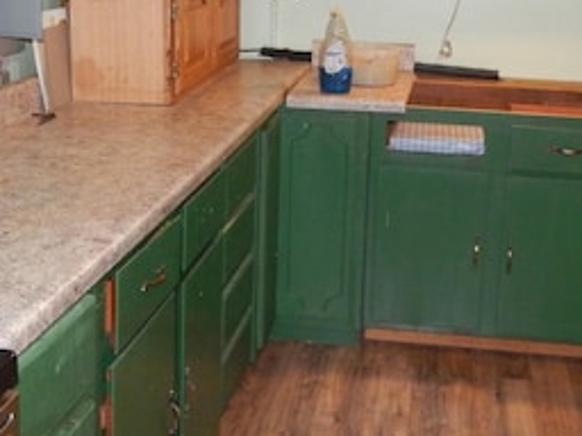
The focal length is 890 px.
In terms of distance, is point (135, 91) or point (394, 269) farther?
point (394, 269)

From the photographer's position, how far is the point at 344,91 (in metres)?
3.12

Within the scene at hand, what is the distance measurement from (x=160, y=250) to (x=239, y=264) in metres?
0.77

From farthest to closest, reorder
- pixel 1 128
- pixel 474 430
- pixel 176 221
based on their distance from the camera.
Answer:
pixel 474 430 > pixel 1 128 > pixel 176 221

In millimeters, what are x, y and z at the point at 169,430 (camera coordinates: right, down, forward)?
(-260, 452, 2015)

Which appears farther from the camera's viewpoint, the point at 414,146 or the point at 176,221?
the point at 414,146

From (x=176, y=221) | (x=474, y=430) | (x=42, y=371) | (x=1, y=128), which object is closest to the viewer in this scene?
(x=42, y=371)

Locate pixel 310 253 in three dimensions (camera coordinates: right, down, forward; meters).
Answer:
(0.07, 0.12, 3.19)

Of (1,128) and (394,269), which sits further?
(394,269)

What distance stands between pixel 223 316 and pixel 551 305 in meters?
1.29

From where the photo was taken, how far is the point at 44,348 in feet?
4.36

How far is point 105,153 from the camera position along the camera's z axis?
211 cm

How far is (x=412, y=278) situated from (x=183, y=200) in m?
1.45

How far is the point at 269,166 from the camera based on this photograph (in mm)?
2889

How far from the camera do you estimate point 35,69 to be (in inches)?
100

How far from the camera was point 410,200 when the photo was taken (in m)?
3.10

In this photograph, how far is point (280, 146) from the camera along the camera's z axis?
120 inches

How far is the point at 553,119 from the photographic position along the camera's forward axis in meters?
2.91

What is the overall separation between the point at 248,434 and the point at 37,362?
1503mm

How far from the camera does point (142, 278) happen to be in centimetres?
170

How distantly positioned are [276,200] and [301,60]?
78 centimetres

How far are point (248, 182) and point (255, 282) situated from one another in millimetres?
374

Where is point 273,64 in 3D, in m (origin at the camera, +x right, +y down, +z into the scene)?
(-0.07, -0.61, 3.51)
